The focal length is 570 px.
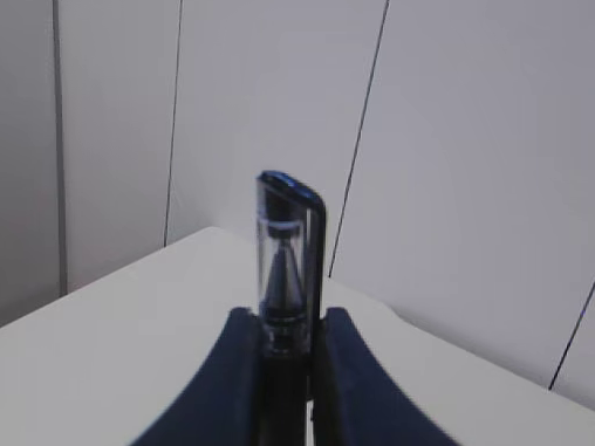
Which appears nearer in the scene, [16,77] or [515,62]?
[515,62]

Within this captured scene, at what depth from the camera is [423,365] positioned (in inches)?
35.78

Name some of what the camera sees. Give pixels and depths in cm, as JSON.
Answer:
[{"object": "clamped pen", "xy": [288, 249], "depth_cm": 10.2}]

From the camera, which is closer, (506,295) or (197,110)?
(506,295)

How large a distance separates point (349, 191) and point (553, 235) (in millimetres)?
331

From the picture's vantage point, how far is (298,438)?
112 mm

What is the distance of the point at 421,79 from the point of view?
869 mm

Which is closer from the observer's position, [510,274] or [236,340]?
[236,340]

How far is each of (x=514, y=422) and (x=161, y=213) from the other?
2.724ft

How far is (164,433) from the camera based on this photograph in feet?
0.244

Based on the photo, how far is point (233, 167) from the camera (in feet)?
3.718

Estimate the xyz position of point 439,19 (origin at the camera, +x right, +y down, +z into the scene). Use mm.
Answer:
(205, -294, 824)

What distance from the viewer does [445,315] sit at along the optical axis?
0.982 m

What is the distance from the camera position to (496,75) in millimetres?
809

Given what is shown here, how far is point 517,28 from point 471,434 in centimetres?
55.1

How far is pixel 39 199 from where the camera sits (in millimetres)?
1409

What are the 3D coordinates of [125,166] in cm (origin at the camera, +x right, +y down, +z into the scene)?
(-39.3, -12.9, 131.0)

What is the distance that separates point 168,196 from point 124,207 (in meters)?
0.157
